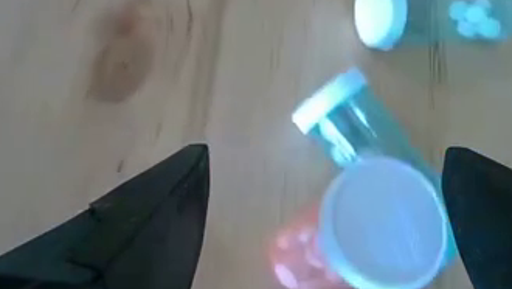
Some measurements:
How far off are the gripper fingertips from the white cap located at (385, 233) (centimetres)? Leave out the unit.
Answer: 1.7
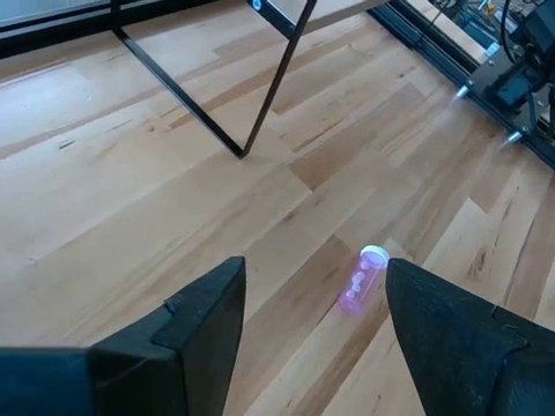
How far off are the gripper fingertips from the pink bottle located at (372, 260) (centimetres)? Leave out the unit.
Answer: 24.8
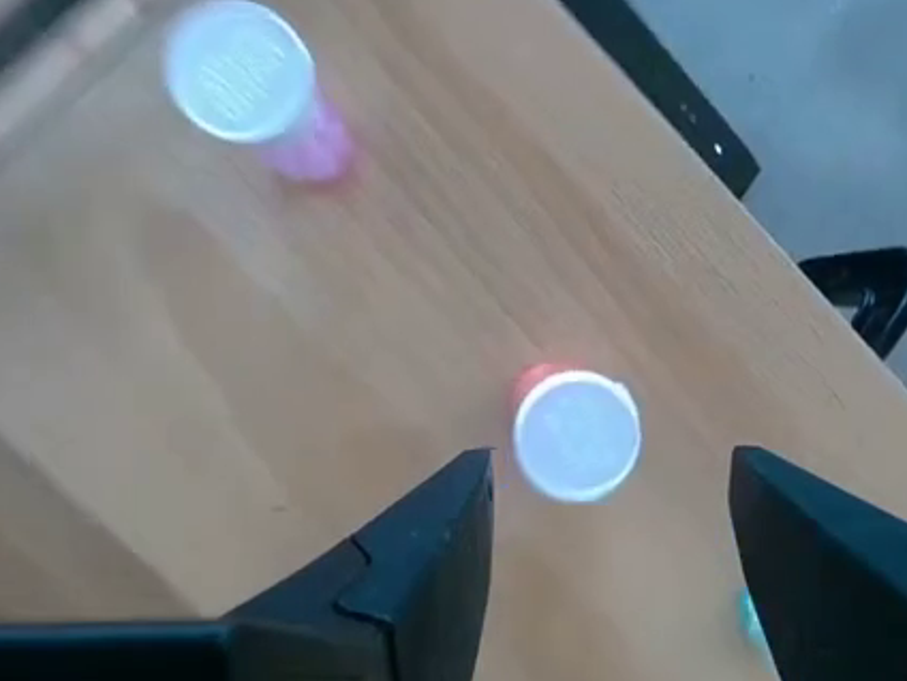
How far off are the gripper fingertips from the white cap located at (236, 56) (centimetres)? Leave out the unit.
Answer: 10.9
